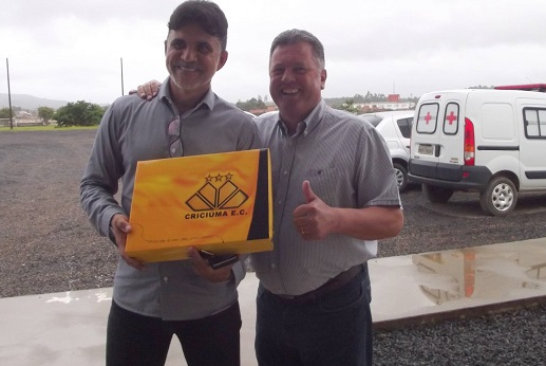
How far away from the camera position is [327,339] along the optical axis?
1835 millimetres

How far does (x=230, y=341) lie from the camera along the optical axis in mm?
1864

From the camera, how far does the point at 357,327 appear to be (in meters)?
1.87

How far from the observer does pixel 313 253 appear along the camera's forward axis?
71.6 inches

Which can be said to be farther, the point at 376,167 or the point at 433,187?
the point at 433,187

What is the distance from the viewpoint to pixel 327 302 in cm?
184

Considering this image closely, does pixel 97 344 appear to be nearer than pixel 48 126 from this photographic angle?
Yes

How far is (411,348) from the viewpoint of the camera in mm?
3303

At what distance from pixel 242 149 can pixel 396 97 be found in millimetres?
30745

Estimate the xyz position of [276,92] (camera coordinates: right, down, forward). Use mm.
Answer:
(11, -325, 1853)

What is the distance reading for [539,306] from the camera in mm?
3960

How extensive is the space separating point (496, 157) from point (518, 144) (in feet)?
1.41

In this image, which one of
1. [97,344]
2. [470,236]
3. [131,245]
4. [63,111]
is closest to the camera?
[131,245]

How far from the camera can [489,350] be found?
3.27m

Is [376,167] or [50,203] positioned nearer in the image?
[376,167]

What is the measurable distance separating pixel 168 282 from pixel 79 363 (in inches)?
65.4

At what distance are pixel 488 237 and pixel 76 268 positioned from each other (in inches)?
181

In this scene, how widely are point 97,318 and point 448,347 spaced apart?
2.38m

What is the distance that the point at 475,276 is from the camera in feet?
14.8

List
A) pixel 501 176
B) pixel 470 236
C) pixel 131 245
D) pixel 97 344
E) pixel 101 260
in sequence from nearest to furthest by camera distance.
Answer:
pixel 131 245
pixel 97 344
pixel 101 260
pixel 470 236
pixel 501 176

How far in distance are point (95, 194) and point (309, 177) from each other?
2.53ft

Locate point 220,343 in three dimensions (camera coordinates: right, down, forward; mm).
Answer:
(-188, 568, 1840)

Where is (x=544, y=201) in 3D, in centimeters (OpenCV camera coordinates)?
(455, 31, 875)
